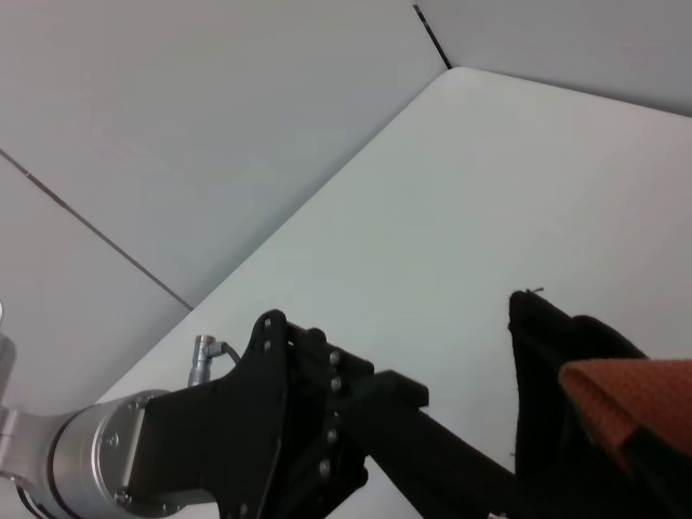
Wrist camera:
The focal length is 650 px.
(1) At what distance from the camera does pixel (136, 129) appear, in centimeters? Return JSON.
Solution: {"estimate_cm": 63.6}
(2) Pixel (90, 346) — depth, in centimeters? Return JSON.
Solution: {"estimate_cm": 69.7}
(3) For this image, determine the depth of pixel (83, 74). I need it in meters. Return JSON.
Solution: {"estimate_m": 0.596}
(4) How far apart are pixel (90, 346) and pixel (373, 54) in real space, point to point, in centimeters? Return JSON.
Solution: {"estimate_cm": 43.8}
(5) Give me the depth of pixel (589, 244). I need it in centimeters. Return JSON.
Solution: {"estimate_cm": 47.4}
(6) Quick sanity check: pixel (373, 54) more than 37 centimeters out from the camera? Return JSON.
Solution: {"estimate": true}
